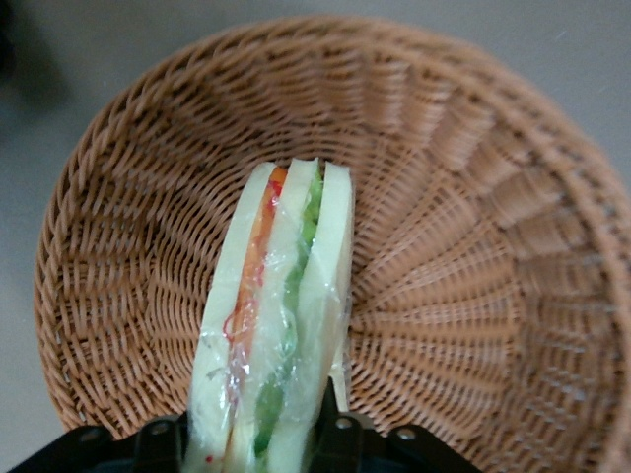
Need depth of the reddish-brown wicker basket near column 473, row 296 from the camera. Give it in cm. Maybe 19.9 cm.
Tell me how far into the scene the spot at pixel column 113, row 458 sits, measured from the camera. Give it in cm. Roughly 9.9 cm.
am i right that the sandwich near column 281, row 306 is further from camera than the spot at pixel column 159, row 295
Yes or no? no
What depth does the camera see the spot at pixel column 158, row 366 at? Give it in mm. Estimated at 231 mm.
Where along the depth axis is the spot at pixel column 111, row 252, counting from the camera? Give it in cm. Somewhere near 21.0 cm.
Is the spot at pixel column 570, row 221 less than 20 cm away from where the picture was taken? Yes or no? yes
